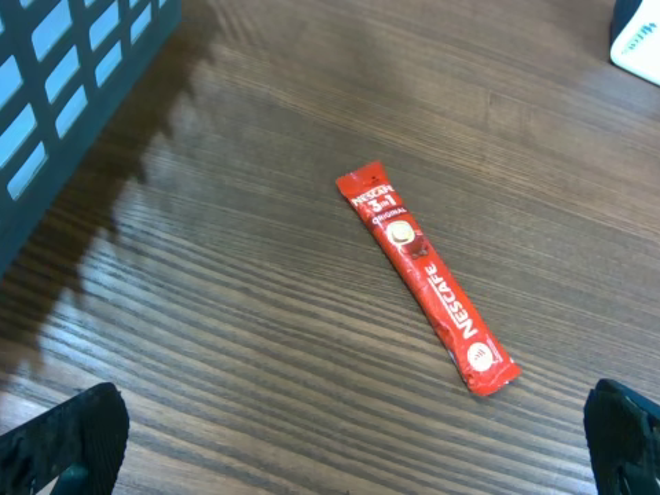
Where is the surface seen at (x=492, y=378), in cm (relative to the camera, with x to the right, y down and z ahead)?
(9.0, 7.2, 23.9)

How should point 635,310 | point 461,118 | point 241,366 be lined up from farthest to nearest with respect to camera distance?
point 461,118 → point 635,310 → point 241,366

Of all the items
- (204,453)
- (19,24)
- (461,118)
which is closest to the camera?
(19,24)

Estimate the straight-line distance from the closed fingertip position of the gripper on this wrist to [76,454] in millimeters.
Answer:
52

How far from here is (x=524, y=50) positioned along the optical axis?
414 millimetres

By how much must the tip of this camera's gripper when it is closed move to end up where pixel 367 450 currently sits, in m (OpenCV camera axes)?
(0.014, 0.067, 0.125)

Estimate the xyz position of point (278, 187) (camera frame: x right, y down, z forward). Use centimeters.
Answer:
(-3.2, -3.7, 28.3)

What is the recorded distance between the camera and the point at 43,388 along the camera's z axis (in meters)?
0.207

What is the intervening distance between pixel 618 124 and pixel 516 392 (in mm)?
288

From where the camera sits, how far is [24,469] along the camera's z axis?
0.068 m

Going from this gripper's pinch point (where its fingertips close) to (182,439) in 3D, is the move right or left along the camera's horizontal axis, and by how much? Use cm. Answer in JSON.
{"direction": "left", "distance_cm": 7.2}

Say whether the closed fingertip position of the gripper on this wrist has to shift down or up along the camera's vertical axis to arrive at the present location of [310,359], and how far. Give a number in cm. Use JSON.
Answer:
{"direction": "down", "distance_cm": 2.5}

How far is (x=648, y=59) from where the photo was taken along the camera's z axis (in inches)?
16.50

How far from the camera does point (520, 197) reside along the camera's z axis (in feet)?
1.055

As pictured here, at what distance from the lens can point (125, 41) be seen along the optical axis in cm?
24.1

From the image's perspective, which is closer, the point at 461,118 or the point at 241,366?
the point at 241,366

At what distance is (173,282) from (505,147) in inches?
10.32

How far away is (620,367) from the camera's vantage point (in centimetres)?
27.0

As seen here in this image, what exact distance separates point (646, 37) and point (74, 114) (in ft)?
1.587

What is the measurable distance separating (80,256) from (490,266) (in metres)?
0.239

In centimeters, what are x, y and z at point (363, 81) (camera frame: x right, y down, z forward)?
(2.7, -12.9, 34.6)

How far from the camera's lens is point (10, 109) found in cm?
16.5

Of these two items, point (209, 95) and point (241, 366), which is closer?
point (241, 366)

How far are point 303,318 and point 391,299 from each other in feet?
0.176

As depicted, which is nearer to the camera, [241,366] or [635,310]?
[241,366]

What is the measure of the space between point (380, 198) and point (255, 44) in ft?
0.532

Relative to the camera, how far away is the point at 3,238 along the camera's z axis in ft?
0.652
